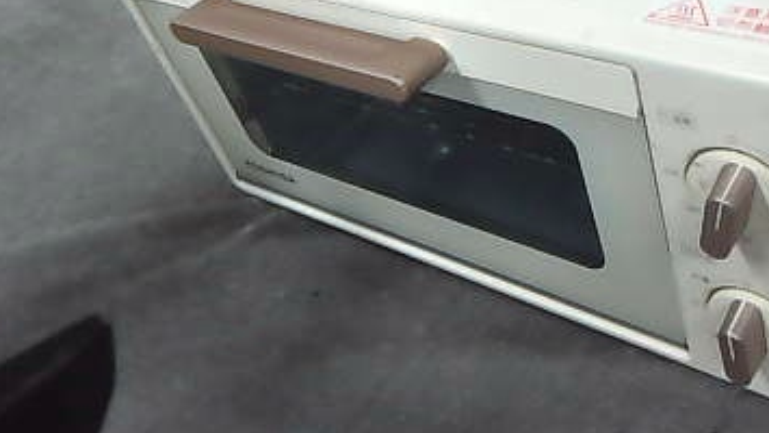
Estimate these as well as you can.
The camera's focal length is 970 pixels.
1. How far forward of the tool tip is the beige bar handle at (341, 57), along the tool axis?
25.2 cm
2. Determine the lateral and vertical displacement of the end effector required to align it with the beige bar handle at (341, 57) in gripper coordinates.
Left 4.5 cm; down 4.5 cm
